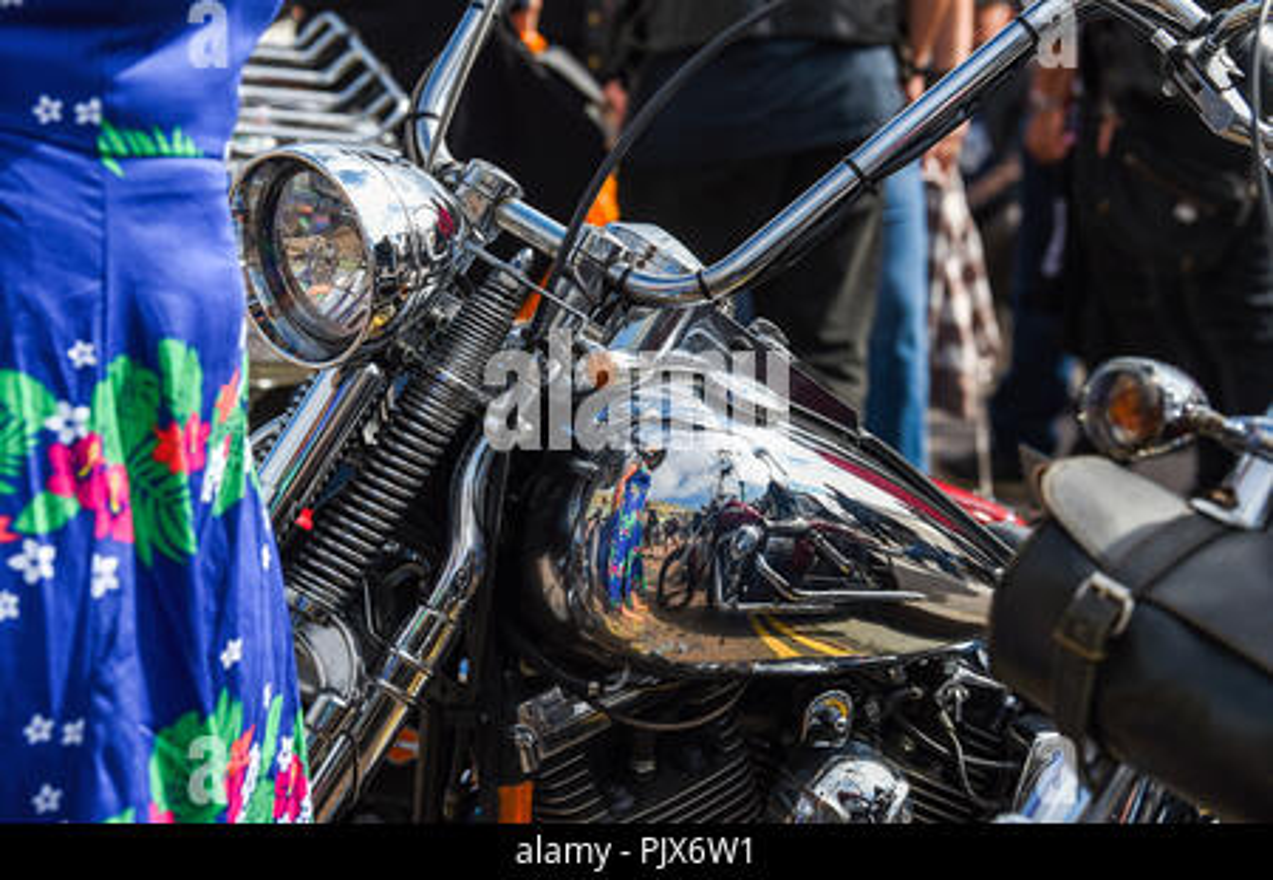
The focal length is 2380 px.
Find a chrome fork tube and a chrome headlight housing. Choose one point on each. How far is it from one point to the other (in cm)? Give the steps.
Chrome fork tube: at (408, 649), depth: about 233.8 cm
Chrome headlight housing: at (338, 244), depth: about 224.9 cm
Offset across the image: about 39.5 cm
Depth offset = 233.8 - 224.9 = 8.9 cm
Straight-line distance = sqrt(offset across the image^2 + depth offset^2) = sqrt(39.5^2 + 8.9^2) = 40.5 cm
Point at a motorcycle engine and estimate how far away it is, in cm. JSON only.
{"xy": [782, 751], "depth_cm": 253.3}
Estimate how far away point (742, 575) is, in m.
2.321
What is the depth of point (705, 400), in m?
2.348
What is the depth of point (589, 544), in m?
2.302
